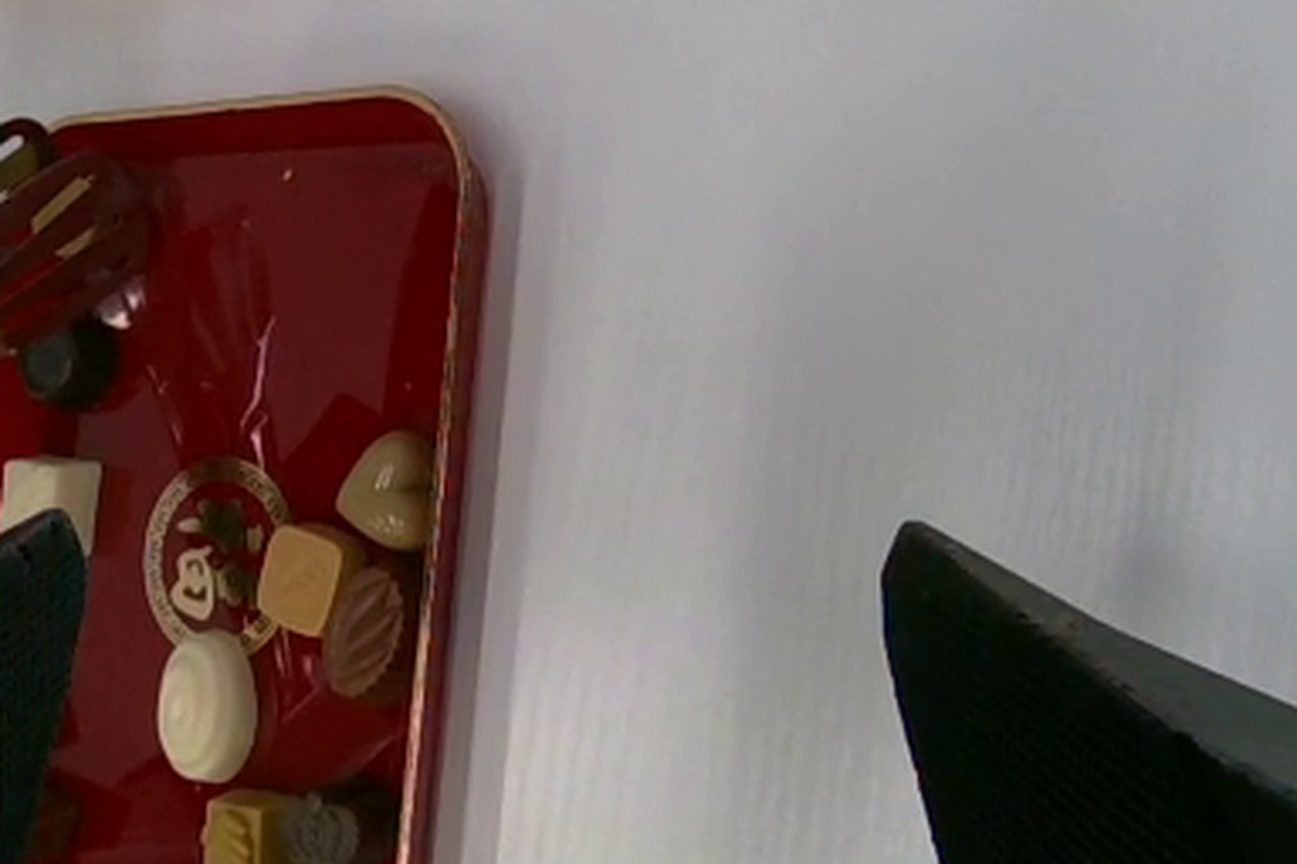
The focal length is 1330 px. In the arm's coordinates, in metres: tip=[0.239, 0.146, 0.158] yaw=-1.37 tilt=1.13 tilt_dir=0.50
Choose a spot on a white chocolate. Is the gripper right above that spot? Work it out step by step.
White chocolate: pixel (42, 479)
Where the gripper would land: (864, 582)
Offset right in the picture ≈ -0.228 m
Offset up in the picture ≈ 0.030 m
Picture right, in the arm's axes = (cos(yaw), sin(yaw)) = (cos(-1.37), sin(-1.37)) = (0.199, -0.980)
Picture up, in the arm's axes = (-sin(yaw), cos(yaw)) = (0.980, 0.199)
Move = offset right × picture right + offset up × picture up = -0.228 × (0.199, -0.980) + 0.030 × (0.980, 0.199) = (-0.016, 0.229) m
Goal = tip + move = (0.239, 0.146) + (-0.016, 0.229) = (0.223, 0.375) m
Length of the move = √((-0.016)² + 0.229²) = 0.230 m
Lined up (within 0.02 m)? 0.230 ≥ 0.02, so no
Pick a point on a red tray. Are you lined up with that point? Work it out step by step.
Red tray: pixel (313, 282)
Where the gripper would land: (864, 582)
Offset right in the picture ≈ -0.141 m
Offset up in the picture ≈ 0.079 m
Picture right, in the arm's axes = (cos(yaw), sin(yaw)) = (cos(-1.37), sin(-1.37)) = (0.199, -0.980)
Picture up, in the arm's axes = (-sin(yaw), cos(yaw)) = (0.980, 0.199)
Move = offset right × picture right + offset up × picture up = -0.141 × (0.199, -0.980) + 0.079 × (0.980, 0.199) = (0.049, 0.154) m
Goal = tip + move = (0.239, 0.146) + (0.049, 0.154) = (0.288, 0.300) m
Length of the move = √(0.049² + 0.154²) = 0.162 m
Lined up (within 0.02 m)? 0.162 ≥ 0.02, so no
